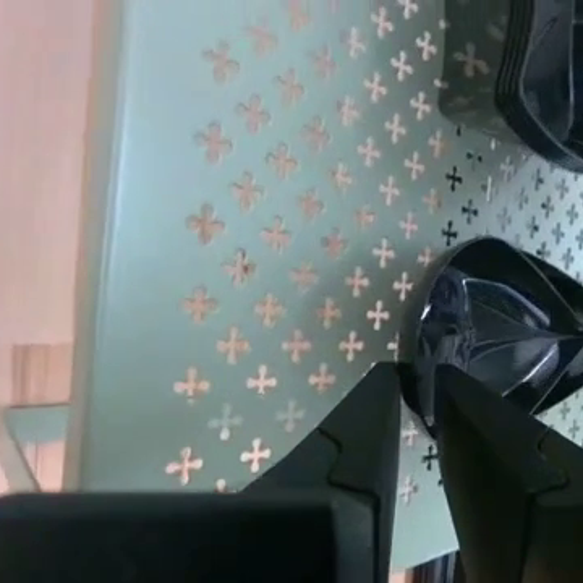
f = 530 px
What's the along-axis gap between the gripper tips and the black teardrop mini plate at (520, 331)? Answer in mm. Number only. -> 28
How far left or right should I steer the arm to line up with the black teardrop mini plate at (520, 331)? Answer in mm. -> 28 right
